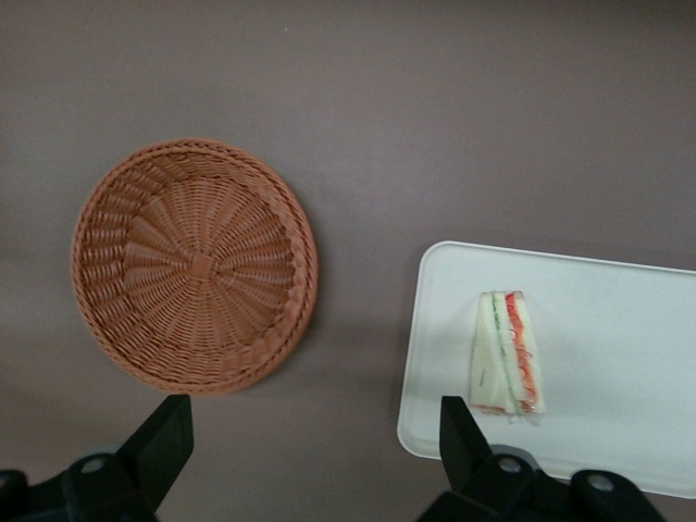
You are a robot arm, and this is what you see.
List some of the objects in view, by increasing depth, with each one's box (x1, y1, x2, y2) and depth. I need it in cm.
1. wrapped sandwich: [471, 291, 546, 415]; 44.6 cm
2. white tray: [398, 241, 696, 498]; 49.5 cm
3. brown wicker basket: [72, 138, 318, 395]; 51.4 cm

